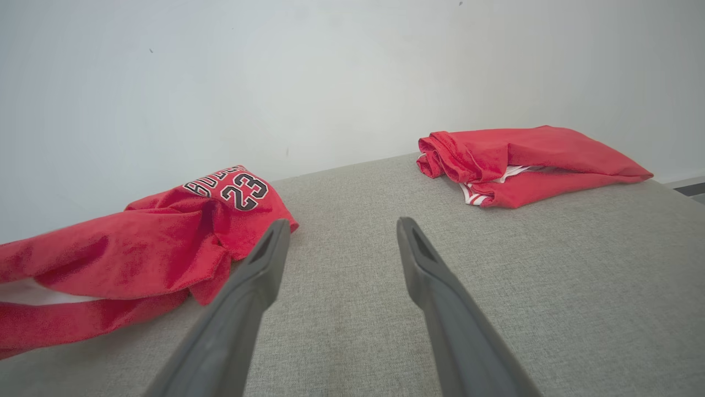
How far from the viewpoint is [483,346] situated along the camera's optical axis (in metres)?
0.060

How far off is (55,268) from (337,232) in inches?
8.73

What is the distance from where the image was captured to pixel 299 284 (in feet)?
0.754

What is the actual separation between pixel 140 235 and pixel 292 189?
0.690 feet

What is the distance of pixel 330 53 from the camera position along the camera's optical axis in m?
0.508

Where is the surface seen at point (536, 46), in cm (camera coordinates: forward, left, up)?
(50.4, -35.2, 33.1)

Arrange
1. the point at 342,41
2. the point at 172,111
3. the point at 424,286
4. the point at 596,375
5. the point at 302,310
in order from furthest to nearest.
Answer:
1. the point at 172,111
2. the point at 342,41
3. the point at 302,310
4. the point at 596,375
5. the point at 424,286

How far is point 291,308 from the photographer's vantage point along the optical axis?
8.34 inches

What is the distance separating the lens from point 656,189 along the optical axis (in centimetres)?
26.1

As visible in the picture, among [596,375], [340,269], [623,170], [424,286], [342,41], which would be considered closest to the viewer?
[424,286]

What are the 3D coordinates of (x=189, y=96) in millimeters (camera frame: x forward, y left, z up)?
(535, 328, 247)

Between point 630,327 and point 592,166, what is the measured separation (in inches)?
7.46

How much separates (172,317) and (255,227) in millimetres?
102

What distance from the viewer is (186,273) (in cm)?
22.2

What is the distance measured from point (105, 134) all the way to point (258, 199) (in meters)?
0.579

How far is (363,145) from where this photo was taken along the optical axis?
1.947 feet

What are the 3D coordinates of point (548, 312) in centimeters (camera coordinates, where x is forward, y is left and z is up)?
(17.4, -12.9, -6.2)

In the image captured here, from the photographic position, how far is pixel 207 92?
1.748ft

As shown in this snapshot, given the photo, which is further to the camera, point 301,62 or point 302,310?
point 301,62

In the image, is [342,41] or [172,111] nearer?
[342,41]

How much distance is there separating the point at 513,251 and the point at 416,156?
0.248 meters

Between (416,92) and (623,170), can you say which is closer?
(623,170)

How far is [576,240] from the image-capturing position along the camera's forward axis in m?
0.218
